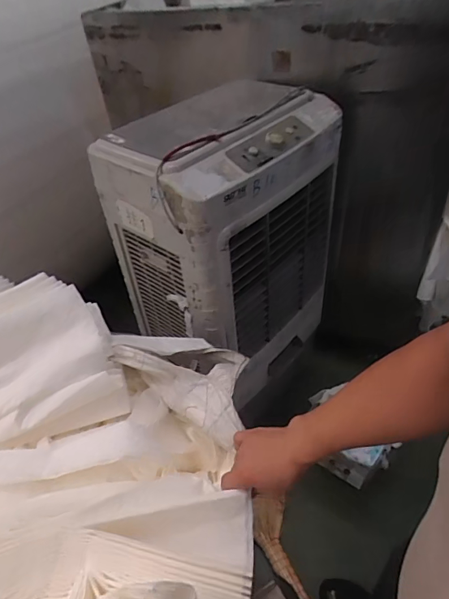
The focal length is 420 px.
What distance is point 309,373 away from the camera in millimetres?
1592

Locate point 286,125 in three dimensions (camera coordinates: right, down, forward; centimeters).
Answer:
(15.0, -42.1, 101.9)

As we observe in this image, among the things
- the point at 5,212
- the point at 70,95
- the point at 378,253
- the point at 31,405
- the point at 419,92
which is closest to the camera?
the point at 31,405

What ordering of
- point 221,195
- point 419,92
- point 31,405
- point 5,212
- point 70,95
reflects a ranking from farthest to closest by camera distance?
1. point 5,212
2. point 70,95
3. point 419,92
4. point 221,195
5. point 31,405

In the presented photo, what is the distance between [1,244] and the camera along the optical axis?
1.597 m

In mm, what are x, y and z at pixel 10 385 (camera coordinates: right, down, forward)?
(-390, 157, 765)

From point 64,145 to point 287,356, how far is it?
1.057m

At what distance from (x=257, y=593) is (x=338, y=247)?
1.278m

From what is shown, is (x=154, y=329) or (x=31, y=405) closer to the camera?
(x=31, y=405)

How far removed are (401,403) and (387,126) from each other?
1.061m

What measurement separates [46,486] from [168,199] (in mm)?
546

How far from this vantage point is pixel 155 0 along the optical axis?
1.416 meters

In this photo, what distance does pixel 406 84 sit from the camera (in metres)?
1.141

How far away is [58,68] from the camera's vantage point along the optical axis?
1.324 m

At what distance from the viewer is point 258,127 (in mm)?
984

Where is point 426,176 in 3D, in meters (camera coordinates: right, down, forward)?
(0.728, -0.444, 1.514)

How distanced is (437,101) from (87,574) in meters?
1.430

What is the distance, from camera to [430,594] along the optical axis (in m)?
0.309

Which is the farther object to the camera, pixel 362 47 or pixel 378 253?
pixel 378 253

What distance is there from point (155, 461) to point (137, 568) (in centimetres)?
17.4

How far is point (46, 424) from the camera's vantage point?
74.3 centimetres

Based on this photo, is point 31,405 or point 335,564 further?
point 335,564

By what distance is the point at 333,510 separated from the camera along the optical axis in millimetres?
1373
